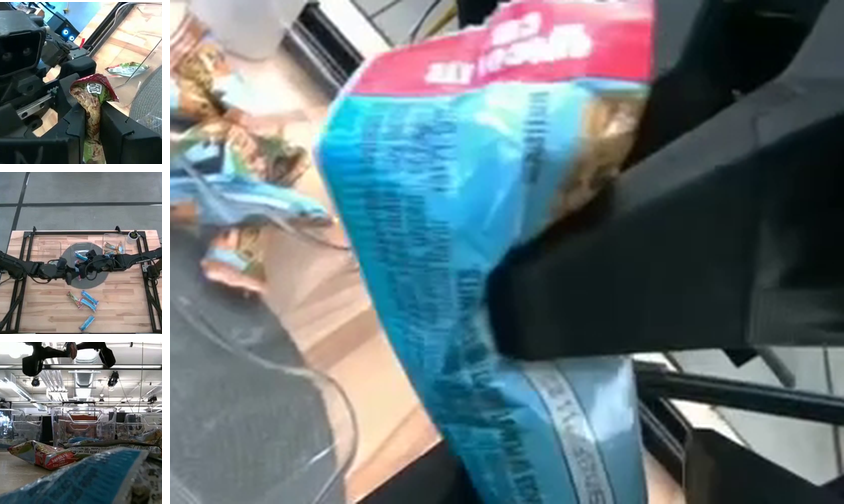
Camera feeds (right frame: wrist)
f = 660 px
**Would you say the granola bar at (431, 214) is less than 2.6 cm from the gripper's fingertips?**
Nope.

